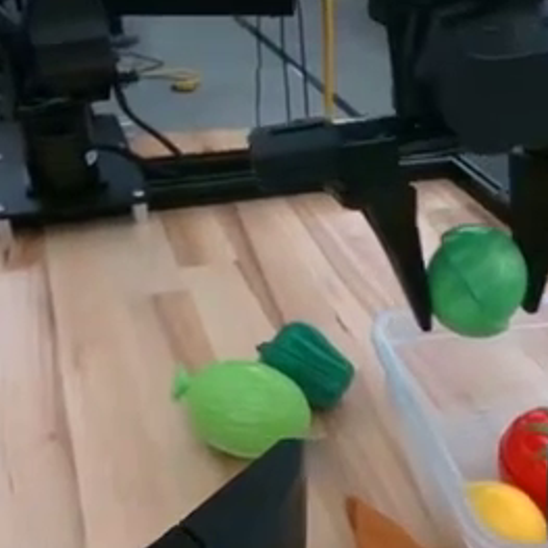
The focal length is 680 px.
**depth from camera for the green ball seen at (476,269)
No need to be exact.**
Approximately 12 inches.

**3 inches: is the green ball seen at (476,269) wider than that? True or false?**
False.

